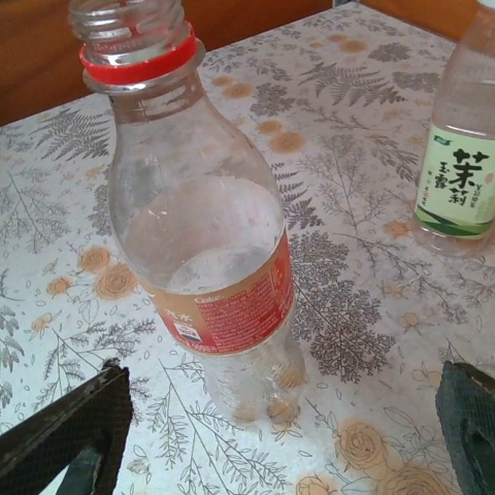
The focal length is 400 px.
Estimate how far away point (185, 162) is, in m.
0.117
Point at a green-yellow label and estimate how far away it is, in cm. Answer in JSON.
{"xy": [466, 170], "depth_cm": 26.3}
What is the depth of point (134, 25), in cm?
9.0
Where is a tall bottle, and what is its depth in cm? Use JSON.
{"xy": [196, 203], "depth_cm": 12.3}
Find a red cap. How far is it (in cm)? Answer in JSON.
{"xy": [155, 67], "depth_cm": 9.6}
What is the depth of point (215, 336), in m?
0.159
